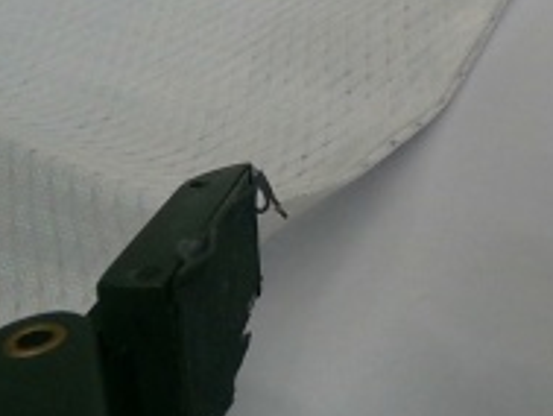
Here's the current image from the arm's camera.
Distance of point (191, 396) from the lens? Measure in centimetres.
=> 7.8 cm
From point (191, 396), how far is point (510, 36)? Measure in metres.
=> 0.168 m
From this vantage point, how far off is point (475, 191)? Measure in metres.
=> 0.175 m
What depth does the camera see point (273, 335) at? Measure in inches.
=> 6.6 in
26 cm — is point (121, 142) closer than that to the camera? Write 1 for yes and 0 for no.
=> 1
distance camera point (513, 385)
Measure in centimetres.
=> 15.0 cm
